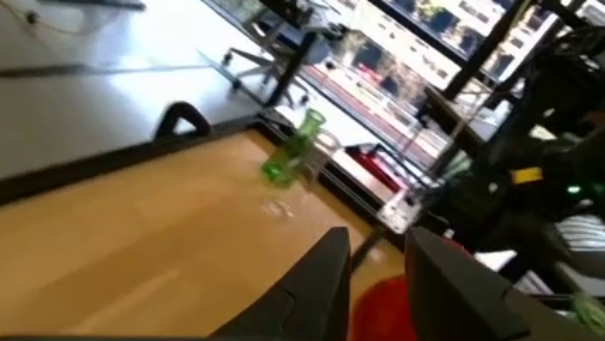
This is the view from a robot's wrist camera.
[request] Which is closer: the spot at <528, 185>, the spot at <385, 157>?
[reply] spot at <528, 185>
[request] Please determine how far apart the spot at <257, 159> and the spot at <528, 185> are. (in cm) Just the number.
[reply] 43.1
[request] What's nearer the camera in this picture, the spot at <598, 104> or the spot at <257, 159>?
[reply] spot at <598, 104>
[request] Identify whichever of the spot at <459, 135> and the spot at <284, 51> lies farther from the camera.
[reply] spot at <284, 51>
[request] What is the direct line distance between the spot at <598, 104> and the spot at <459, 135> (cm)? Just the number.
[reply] 53.7
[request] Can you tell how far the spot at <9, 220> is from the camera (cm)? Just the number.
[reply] 45.8
